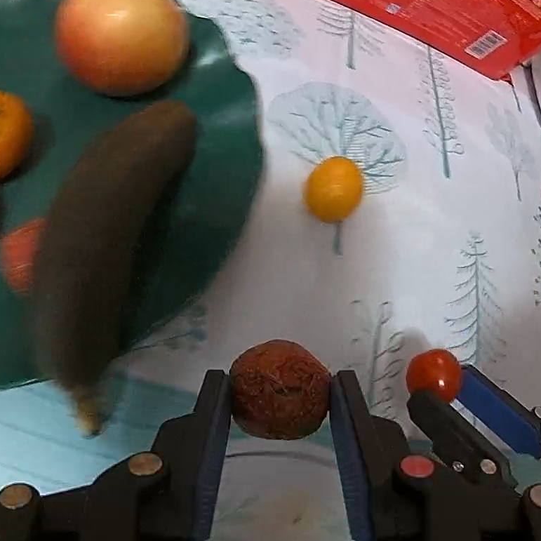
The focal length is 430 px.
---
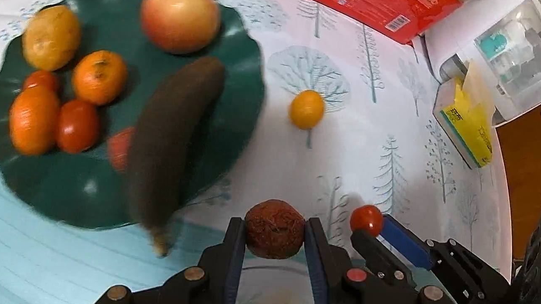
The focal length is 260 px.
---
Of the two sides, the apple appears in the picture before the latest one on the left.
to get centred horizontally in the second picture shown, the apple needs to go right.
